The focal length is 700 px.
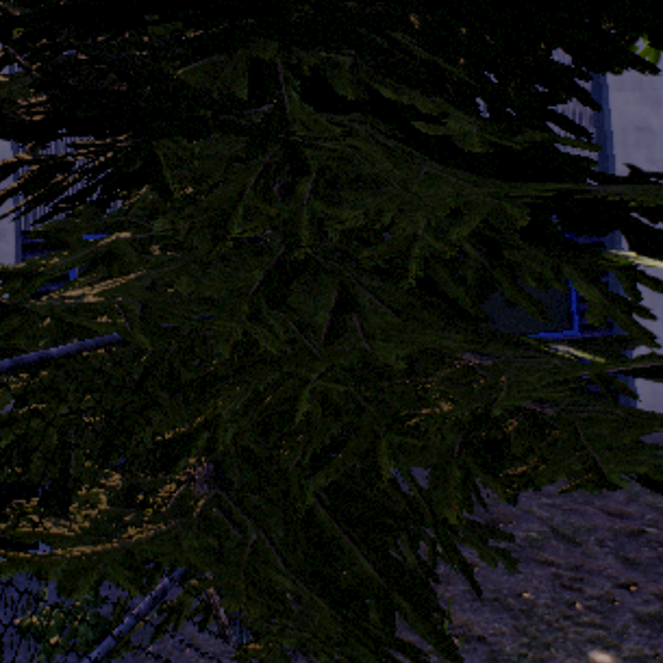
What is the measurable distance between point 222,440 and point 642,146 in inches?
323

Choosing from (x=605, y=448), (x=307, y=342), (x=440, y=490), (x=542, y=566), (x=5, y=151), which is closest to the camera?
(x=605, y=448)

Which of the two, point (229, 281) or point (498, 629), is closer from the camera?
point (229, 281)

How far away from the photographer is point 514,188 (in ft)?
11.4

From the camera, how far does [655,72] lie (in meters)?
3.05

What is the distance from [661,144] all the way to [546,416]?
7608mm

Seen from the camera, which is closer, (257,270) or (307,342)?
(307,342)

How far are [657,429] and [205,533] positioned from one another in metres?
1.54

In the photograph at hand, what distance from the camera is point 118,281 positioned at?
3.54m

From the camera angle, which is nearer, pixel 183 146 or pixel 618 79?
pixel 183 146

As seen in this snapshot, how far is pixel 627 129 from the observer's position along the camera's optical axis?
8.96m

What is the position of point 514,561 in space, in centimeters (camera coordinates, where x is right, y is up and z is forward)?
(102, -129, 464)

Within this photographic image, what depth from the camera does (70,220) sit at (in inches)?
168

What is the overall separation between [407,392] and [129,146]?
171cm

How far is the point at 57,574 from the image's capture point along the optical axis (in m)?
1.86

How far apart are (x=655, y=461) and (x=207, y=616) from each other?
2.26 meters

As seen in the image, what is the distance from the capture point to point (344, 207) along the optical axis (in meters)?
3.17

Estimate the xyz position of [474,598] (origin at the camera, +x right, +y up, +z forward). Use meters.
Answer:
(0.91, -1.73, 5.33)

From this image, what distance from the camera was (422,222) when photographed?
9.82ft

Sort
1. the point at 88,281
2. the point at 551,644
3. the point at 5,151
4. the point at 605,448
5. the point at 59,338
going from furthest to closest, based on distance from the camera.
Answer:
the point at 5,151
the point at 551,644
the point at 88,281
the point at 59,338
the point at 605,448

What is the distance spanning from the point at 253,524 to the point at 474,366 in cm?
98

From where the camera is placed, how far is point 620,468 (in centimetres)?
229

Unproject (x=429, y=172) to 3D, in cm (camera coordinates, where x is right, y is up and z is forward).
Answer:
(50, 87, 372)
